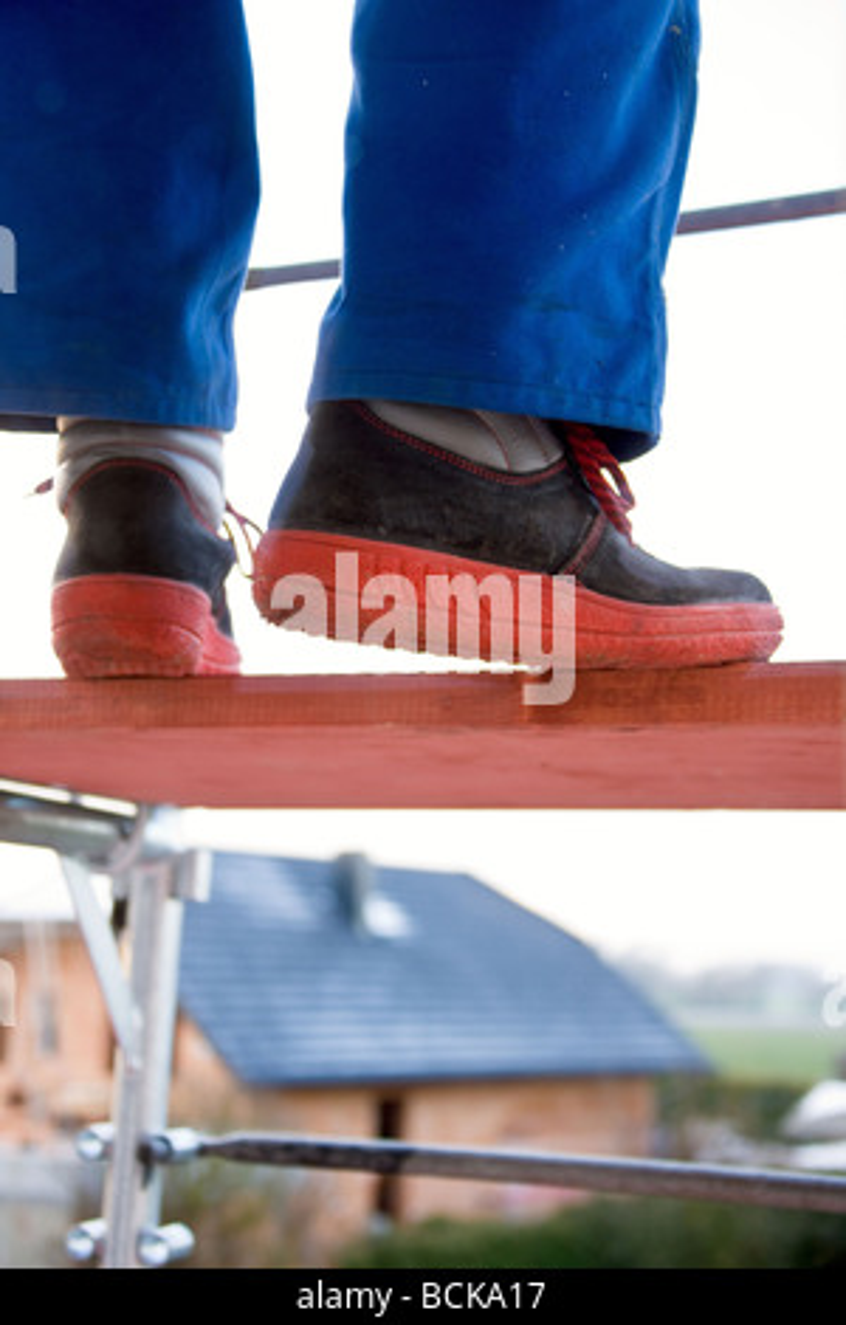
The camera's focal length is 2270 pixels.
Distance, the red rubber sole at pixel <599, 621> to the red shoelace at pixel <602, 475> (cm)? Just the number. 9
What distance separates the white sock at pixel <477, 435> from the camera (cm)? Just the number. 125
I'd like to know the distance between the black leather shoe at pixel <486, 534> and the metal pole at pixel <148, 1067>. [cm] Just the number. 87
